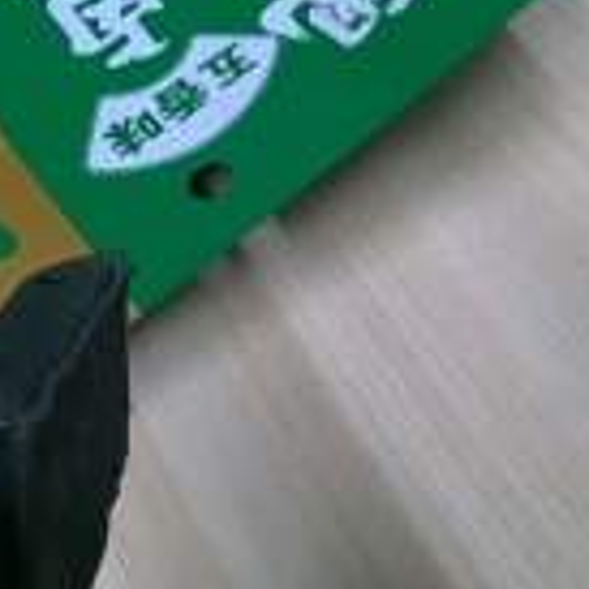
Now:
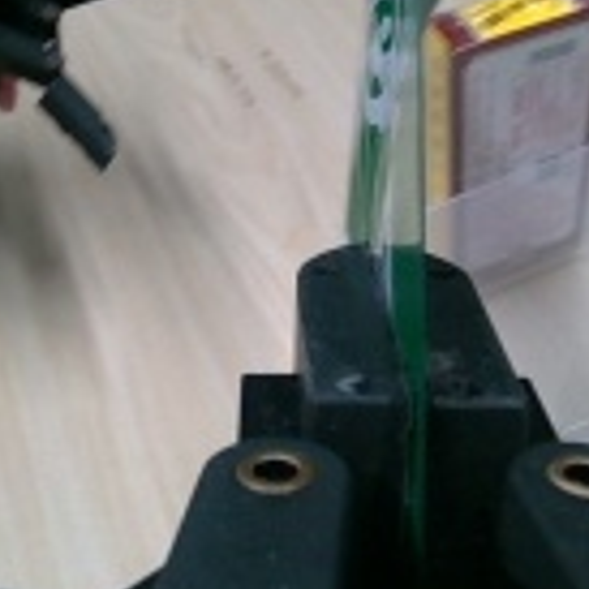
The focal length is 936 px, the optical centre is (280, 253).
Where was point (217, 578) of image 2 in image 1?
on the gripper
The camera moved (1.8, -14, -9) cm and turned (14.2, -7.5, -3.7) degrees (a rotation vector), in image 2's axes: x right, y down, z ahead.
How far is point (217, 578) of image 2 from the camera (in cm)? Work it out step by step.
In image 1: it moves with the camera, so can't triangulate
Depth by eye ≈ 6.0 cm
